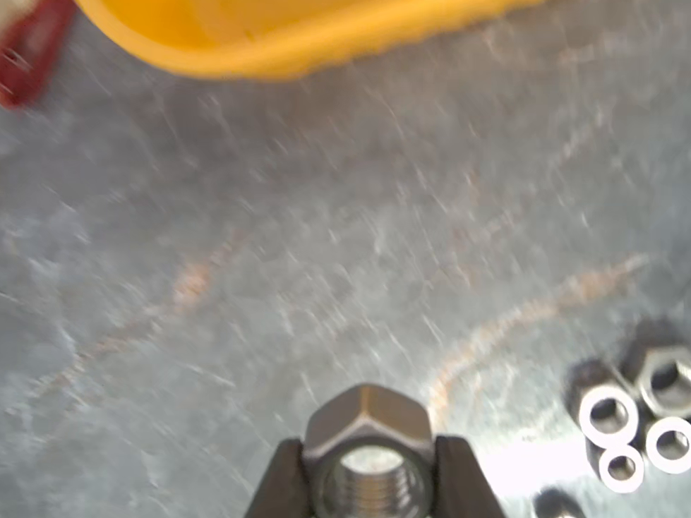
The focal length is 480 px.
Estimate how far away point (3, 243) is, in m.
0.213
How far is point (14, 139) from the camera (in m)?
0.212
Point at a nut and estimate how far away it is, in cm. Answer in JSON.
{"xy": [367, 437], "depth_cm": 8.5}
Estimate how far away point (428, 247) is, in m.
0.196
